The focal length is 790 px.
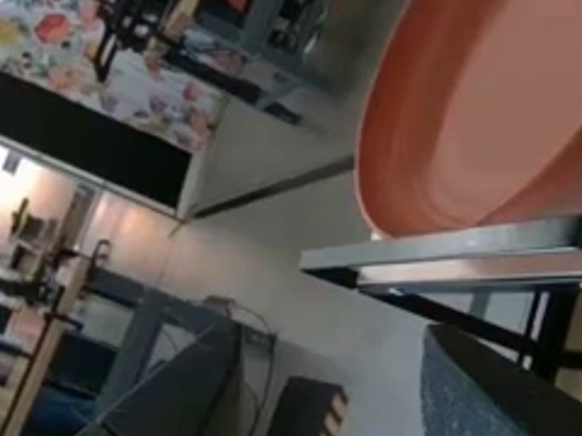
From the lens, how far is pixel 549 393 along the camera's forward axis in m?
0.08

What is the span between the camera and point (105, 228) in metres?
5.05

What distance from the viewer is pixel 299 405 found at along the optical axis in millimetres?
2759

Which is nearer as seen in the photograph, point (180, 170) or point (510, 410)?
point (510, 410)

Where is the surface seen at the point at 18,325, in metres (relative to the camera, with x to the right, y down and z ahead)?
(-1.155, 0.456, 3.285)

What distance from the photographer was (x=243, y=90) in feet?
13.76

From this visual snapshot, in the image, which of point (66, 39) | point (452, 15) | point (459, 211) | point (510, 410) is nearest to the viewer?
point (510, 410)

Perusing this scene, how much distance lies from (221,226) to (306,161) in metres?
0.95

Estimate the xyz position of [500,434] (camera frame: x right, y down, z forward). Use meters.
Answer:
(0.021, 0.021, 0.078)

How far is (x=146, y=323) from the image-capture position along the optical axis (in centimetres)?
318.0

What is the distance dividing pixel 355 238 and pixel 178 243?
249.8 cm

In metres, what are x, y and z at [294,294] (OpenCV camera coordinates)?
(0.014, 0.320, 3.296)

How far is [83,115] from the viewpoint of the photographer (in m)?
4.70

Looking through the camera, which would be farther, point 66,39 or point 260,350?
point 66,39

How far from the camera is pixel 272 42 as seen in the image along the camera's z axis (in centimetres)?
394.3

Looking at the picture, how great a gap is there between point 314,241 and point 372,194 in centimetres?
298.3

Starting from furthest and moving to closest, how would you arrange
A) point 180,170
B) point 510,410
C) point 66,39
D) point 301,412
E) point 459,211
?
point 180,170
point 66,39
point 301,412
point 459,211
point 510,410

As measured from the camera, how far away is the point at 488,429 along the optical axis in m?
0.08

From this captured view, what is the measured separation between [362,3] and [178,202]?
1773 millimetres

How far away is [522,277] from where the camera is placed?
0.30 m

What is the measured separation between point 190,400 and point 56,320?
3.02 m

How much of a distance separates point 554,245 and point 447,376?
153 millimetres
